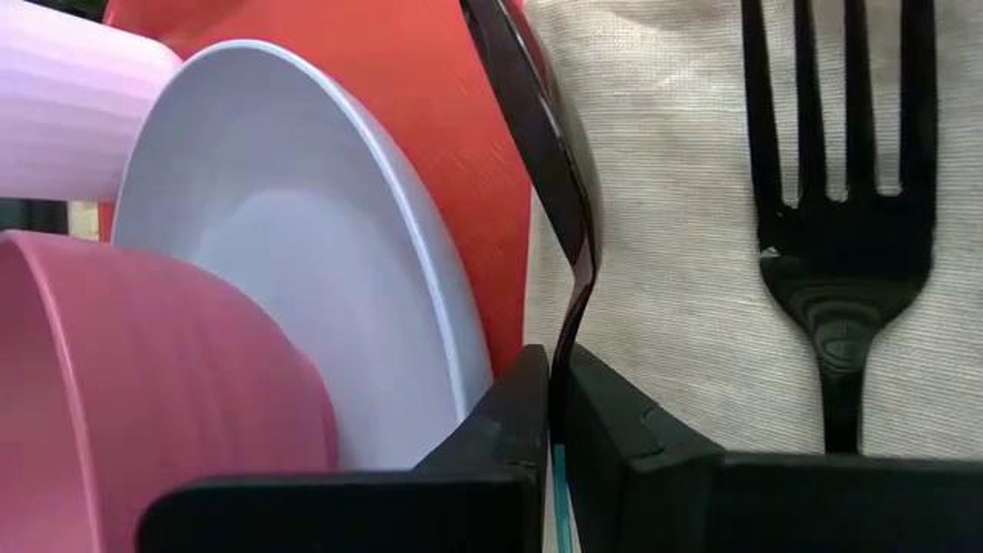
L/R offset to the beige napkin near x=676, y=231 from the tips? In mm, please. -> 28 millimeters right
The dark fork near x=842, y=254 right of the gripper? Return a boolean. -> True
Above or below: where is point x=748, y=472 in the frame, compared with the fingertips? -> Below
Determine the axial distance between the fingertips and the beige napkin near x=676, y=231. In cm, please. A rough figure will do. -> 1 centimeter
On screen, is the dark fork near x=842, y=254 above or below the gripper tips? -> Above
